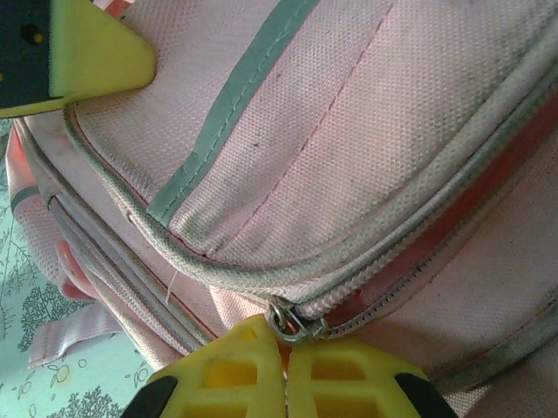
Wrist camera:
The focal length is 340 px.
[request] Between the spot at x=19, y=110 and the spot at x=15, y=351, which is at greater depth?
[reply] spot at x=15, y=351
[request] Estimate the distance that separates the spot at x=15, y=351 and the spot at x=307, y=244. Measure in millimetres. Leave out the unit.
[reply] 239
[request] From this vantage point, how far off is the spot at x=176, y=113, in millimetres? Leave out the unit.
[reply] 115
[request] how far is the spot at x=19, y=110 from the spot at x=391, y=162 in real life
Measure in millimetres. Leave out the unit.
[reply] 119
[request] Please report the distance between the lens and the spot at x=391, y=162. Measure in millimetres. Leave out the unit.
[reply] 72
[request] Depth reading at the spot at x=307, y=244, in millimetres? Leave out the unit.
[reply] 79
